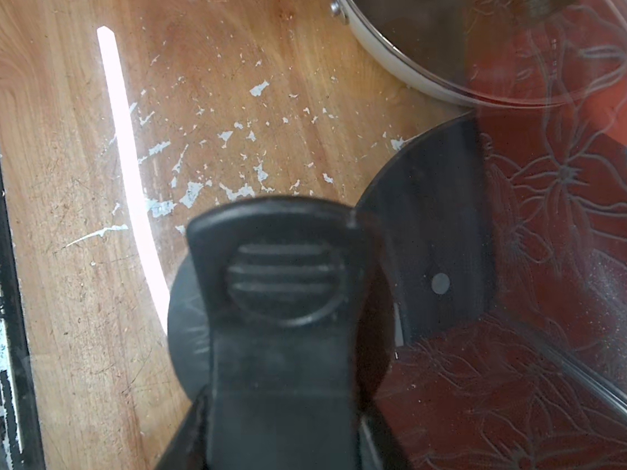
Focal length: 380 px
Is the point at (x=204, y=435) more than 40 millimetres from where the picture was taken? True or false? True
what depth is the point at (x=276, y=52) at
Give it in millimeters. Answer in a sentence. The z-distance from the camera to the point at (x=276, y=52) is 346 millimetres.
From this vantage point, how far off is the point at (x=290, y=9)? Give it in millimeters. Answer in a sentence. The camera sees the point at (x=290, y=9) at a depth of 354 millimetres.
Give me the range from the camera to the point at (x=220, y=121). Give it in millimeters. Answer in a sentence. The range from the camera to the point at (x=220, y=121) is 330 millimetres.
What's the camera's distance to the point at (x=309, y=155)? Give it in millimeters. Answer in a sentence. The photo places the point at (x=309, y=155) at a depth of 344 millimetres.
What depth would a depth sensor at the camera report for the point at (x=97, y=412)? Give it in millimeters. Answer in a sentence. Seen from the camera, the point at (x=97, y=412) lies at a depth of 293 millimetres.
